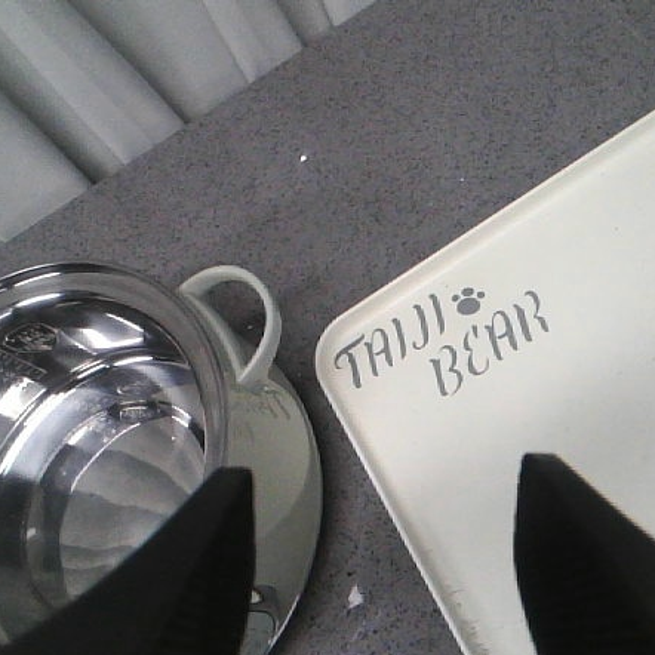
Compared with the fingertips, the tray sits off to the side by 163 millimeters to the right.
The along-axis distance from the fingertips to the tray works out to 294 millimeters.
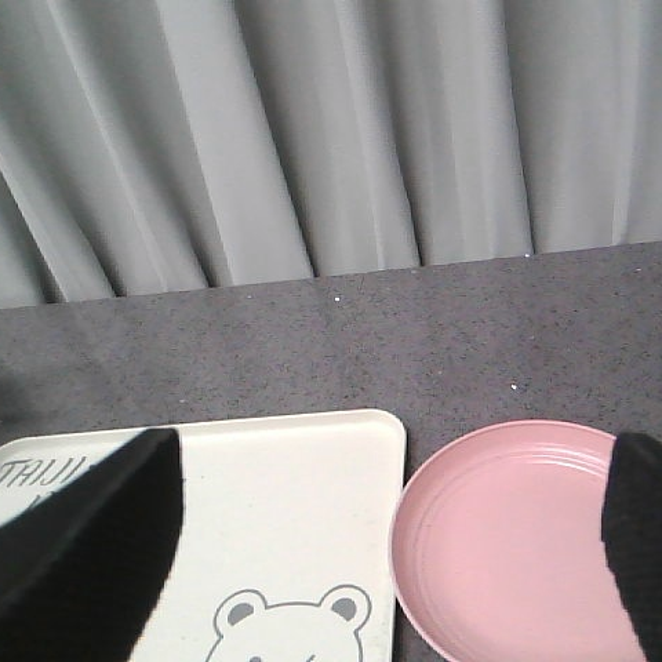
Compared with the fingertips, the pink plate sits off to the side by 69 millimeters to the right.
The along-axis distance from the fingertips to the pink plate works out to 246 millimeters.
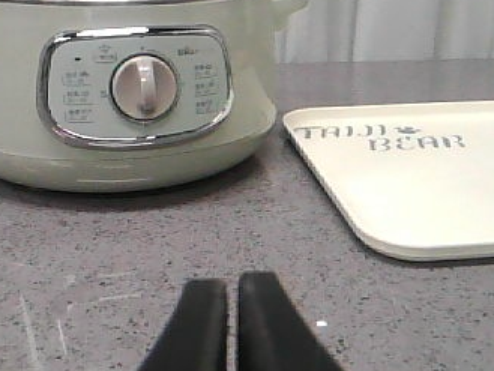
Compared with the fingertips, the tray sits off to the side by 149 millimeters to the right.
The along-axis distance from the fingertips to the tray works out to 369 millimeters.
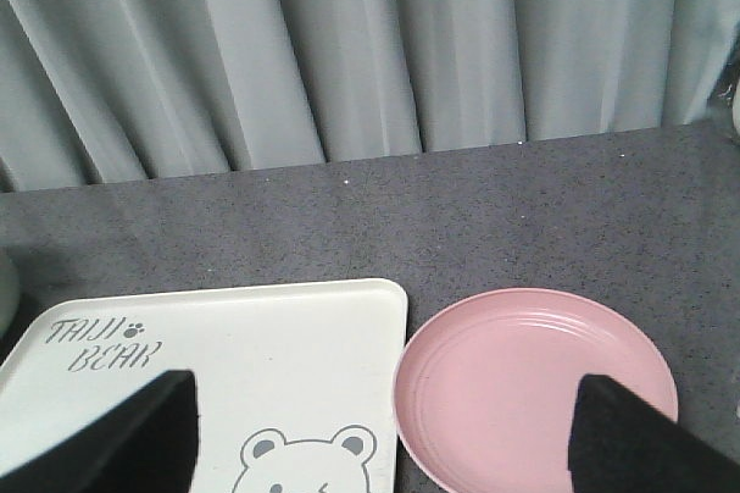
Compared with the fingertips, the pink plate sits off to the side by 82 millimeters to the right.
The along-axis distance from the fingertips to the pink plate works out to 308 millimeters.
